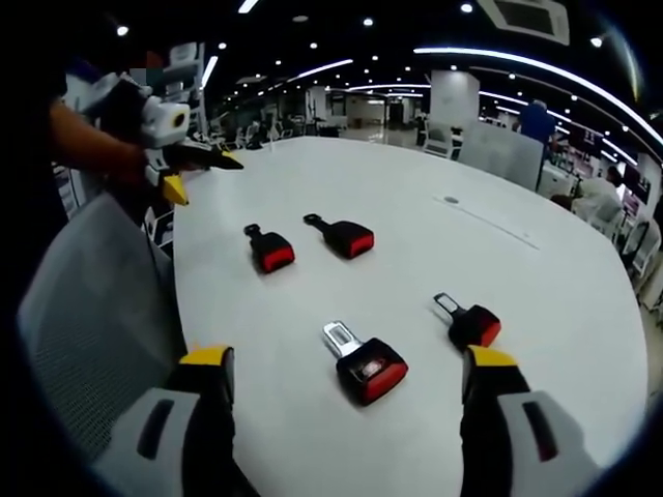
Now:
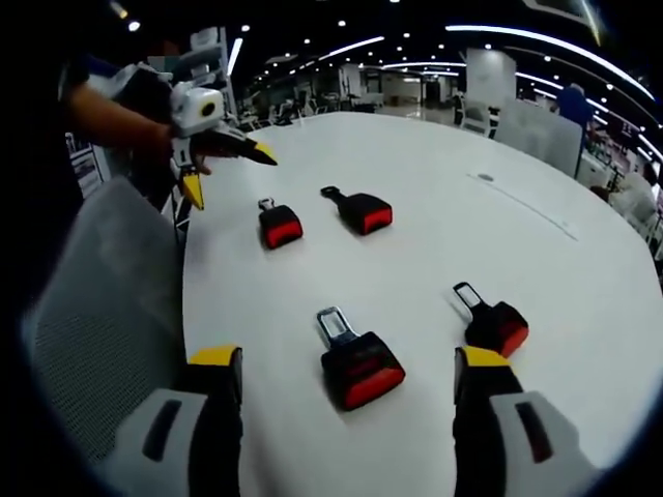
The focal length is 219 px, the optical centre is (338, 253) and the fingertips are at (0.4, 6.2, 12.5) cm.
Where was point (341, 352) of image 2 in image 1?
[353, 357]
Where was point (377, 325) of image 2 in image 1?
[376, 332]
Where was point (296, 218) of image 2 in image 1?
[288, 244]
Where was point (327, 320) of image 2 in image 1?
[333, 333]
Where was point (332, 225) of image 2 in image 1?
[319, 250]
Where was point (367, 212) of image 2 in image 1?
[352, 238]
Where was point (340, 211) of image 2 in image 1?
[325, 237]
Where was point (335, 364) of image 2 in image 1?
[349, 368]
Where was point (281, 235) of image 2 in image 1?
[275, 260]
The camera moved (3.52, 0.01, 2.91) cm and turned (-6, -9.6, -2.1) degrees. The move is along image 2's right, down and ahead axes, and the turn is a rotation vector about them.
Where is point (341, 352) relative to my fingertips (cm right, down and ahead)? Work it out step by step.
Match in image 1: (353, 357)
Lens distortion: small
With the camera's turn undone = (353, 357) rotated by (6, 9.6, 2.1) degrees = (386, 333)
Parallax in x = 386 − 341 = 45 px
Pixels from centre = 386 − 338 = 48 px
Depth = (focal length × move right − pixels from centre × move ahead) / parallax = (219 × 3.52 − 48 × 2.91) / 45 = (770.88 − 139.68) / 45 = 631.2 / 45 = 14.0 cm
Right of the camera ≈ 0.2 cm
Down from the camera ≈ 6.9 cm
Offset = (right, down, depth) − fingertips = (0.2, 6.9, 14.0) − (0.4, 6.2, 12.5) = (-0.2, 0.7, 1.5) cm
Between the fingers? maybe
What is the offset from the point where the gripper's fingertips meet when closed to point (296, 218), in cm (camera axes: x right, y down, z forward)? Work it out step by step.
Match in image 1: (288, 244)
Lens distortion: small
With the camera's turn undone = (288, 244) rotated by (6, 9.6, 2.1) degrees = (326, 220)
Parallax in x = 326 − 296 = 30 px
Pixels from centre = 326 − 338 = -12 px
Depth = (focal length × move right − pixels from centre × move ahead) / parallax = (219 × 3.52 − (-12) × 2.91) / 30 = (770.88 − (-34.92)) / 30 = 805.8 / 30 = 26.9 cm
Right of the camera = (x − centre x) × depth / focal length = (296 − 338) × 26.9 / 219 = -5.2 cm
Down from the camera = (y − centre y) × depth / focal length = (218 − 253) × 26.9 / 219 = -4.3 cm
Offset = (right, down, depth) − fingertips = (-5.2, -4.3, 26.9) − (0.4, 6.2, 12.5) = (-5.6, -10.5, 14.4) cm
Between the fingers? no
